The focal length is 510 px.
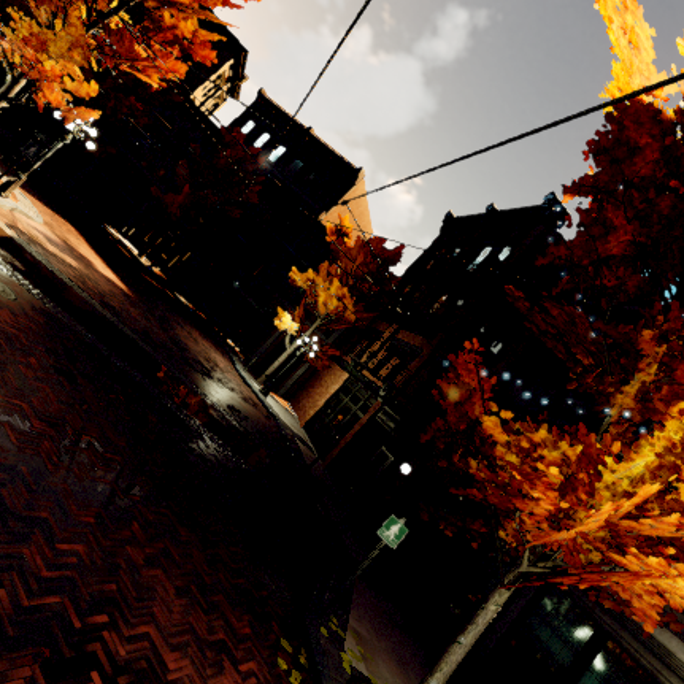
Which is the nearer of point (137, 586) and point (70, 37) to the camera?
point (137, 586)

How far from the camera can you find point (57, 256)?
15.9 meters

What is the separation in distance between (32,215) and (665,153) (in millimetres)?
18848

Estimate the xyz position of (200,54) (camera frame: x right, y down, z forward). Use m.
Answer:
(-4.49, -9.28, 15.77)

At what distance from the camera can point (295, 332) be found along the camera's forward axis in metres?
28.5

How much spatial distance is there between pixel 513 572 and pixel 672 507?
2.57 meters

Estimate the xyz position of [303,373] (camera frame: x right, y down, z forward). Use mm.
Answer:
(-2121, 1681, 30380)

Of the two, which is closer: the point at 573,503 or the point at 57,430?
the point at 573,503

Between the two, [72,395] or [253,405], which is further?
[253,405]

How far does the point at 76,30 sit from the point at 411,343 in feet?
55.5

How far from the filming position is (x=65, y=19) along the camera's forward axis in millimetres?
14053

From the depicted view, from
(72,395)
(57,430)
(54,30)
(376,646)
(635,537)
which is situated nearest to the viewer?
(635,537)

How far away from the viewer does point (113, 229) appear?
3381cm

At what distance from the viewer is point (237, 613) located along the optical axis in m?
7.23

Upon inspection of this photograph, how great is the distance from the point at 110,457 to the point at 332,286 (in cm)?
1860

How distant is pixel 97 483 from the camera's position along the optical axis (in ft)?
23.4

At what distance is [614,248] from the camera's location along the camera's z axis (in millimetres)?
7050

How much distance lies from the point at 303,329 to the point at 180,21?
1729cm

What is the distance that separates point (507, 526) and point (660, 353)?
2995 mm

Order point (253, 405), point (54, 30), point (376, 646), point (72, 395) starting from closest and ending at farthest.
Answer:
point (72, 395)
point (376, 646)
point (54, 30)
point (253, 405)

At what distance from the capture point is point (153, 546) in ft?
22.8

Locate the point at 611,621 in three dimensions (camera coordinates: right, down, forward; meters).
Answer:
(4.97, 5.05, 9.54)

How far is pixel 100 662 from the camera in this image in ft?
15.8
